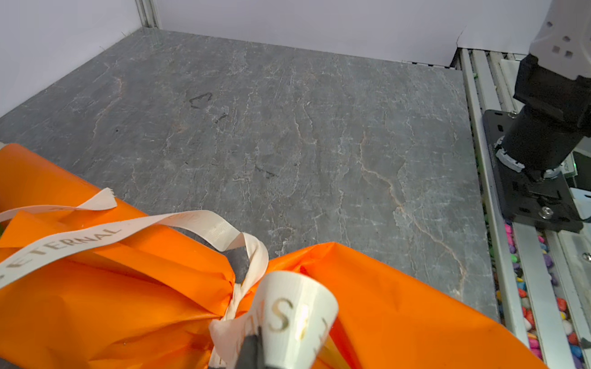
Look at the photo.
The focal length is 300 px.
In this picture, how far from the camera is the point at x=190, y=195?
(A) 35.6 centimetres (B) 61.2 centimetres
A
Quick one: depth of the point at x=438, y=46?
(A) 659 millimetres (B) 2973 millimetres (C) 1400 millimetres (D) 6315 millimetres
A
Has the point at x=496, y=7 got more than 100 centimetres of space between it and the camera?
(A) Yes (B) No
B
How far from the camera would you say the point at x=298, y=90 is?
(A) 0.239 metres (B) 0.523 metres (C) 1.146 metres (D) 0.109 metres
B
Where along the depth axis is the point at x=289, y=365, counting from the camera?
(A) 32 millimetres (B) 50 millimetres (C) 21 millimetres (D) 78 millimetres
D
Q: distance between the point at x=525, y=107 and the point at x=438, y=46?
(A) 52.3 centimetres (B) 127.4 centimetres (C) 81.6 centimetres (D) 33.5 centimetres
D
